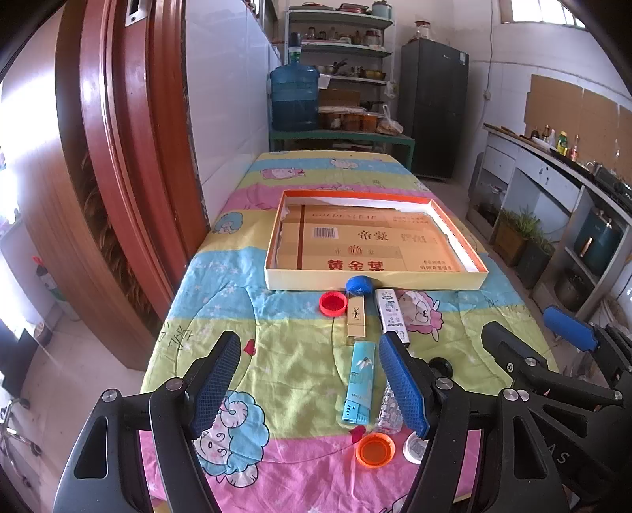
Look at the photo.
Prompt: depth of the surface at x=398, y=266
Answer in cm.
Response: Roughly 32.8 cm

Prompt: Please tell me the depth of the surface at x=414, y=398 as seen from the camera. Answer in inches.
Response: Roughly 2.8 in

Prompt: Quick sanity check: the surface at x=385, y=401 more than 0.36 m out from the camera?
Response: No

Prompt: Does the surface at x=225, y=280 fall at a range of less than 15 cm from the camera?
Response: No

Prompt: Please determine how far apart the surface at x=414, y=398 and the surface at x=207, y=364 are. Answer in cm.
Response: Roughly 7.8 cm

